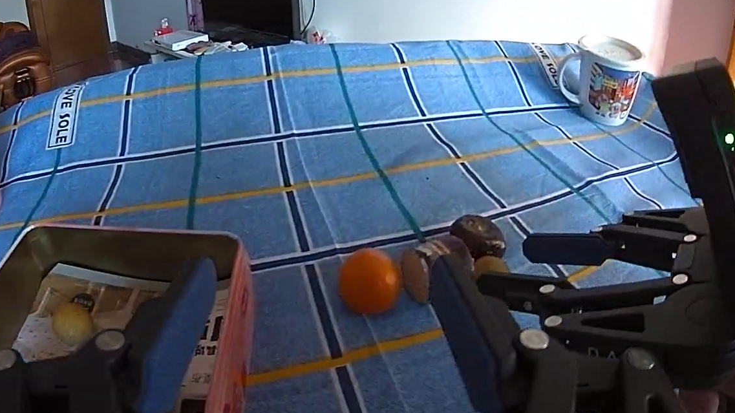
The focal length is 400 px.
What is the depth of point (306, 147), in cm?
36.5
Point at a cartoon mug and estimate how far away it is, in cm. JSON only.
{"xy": [607, 83], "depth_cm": 38.1}
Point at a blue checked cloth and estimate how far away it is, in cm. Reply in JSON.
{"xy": [316, 153], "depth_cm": 35.6}
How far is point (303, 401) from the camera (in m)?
0.160
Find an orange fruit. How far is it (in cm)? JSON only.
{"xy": [370, 278], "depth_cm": 19.6}
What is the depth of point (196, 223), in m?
0.273
